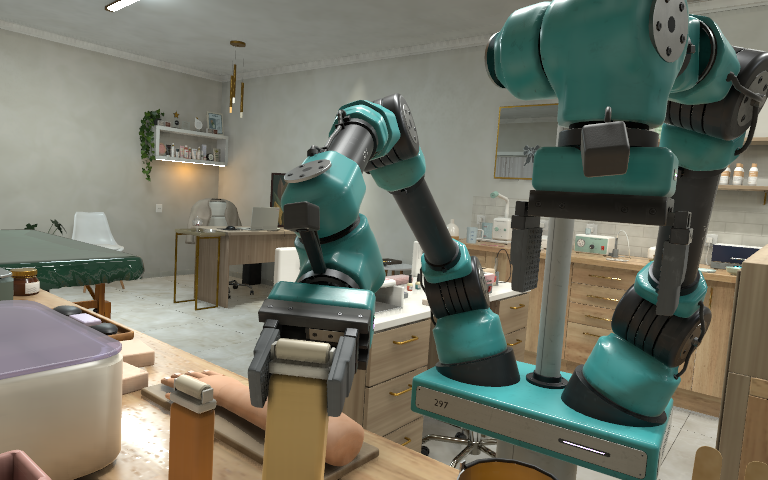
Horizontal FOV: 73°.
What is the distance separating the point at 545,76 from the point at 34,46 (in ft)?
20.935

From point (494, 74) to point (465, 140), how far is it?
436.8 centimetres

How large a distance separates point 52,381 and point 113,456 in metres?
0.124

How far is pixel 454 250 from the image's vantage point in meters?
1.105

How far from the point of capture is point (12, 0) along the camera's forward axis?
4429 mm

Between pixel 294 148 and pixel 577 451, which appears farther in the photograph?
pixel 294 148

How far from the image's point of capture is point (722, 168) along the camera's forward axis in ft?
2.292

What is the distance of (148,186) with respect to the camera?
250.48 inches

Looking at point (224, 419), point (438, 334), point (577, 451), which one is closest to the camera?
point (224, 419)

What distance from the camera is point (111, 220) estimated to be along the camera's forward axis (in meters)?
6.061

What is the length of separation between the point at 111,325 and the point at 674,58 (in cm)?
109.1

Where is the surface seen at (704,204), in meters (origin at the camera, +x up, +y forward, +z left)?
(0.052, 0.759, -0.468)

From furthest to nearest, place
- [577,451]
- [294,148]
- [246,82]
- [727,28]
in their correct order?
[246,82], [294,148], [727,28], [577,451]

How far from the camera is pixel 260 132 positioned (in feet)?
21.434

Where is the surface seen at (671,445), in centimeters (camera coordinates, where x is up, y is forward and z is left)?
(-108.1, 273.4, -151.3)

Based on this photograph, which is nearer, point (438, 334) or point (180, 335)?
point (438, 334)

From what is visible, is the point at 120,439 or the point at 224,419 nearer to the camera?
the point at 120,439

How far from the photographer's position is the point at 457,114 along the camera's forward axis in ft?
15.646

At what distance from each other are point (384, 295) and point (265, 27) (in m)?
3.531

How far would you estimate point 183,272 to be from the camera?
22.436ft

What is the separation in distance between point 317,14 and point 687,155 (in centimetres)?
409.3

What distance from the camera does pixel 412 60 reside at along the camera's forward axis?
506.4 cm

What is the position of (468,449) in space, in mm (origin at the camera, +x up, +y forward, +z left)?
(-923, 2289, -372)
